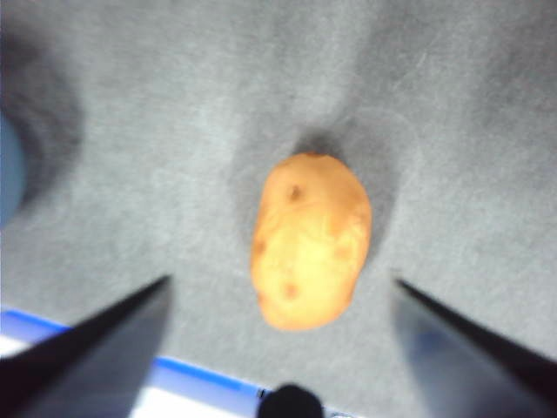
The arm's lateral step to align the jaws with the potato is 1.3 centimeters right.
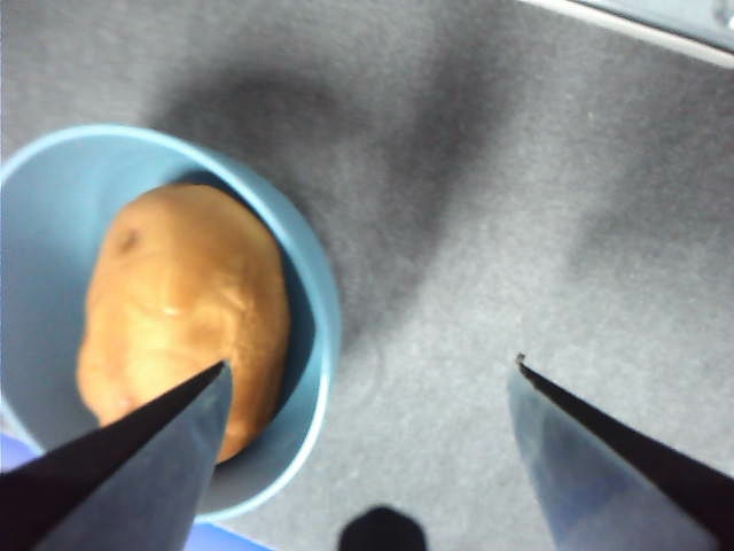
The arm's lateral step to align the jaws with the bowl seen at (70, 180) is 9.4 centimeters left.
